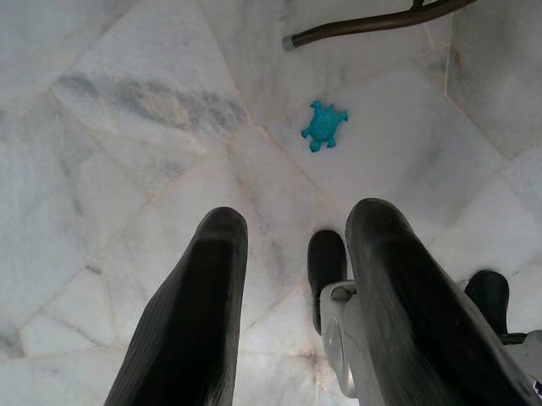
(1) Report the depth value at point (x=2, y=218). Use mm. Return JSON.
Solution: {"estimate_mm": 703}
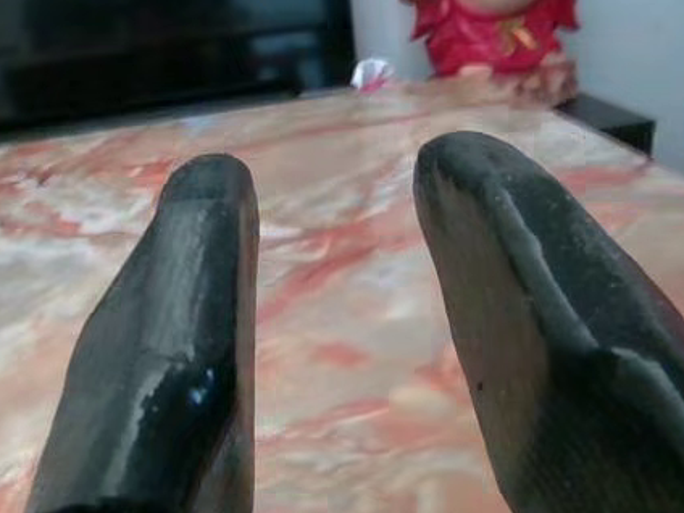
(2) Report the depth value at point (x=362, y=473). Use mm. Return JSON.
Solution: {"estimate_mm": 255}
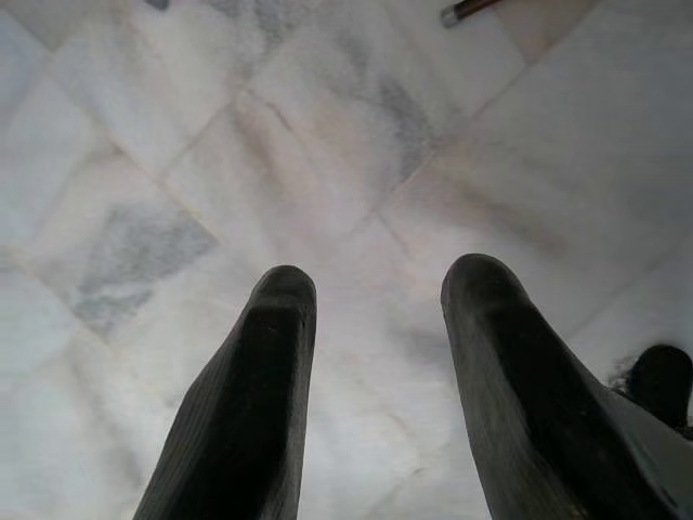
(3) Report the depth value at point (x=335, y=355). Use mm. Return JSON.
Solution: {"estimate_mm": 677}
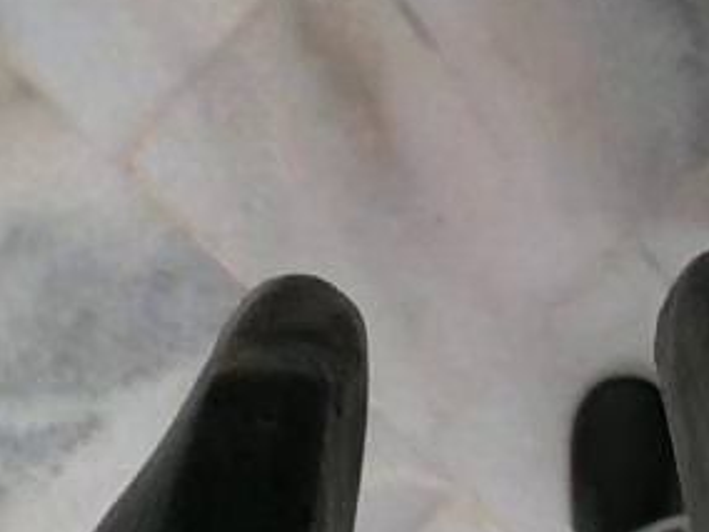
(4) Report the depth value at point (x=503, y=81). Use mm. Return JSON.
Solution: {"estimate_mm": 668}
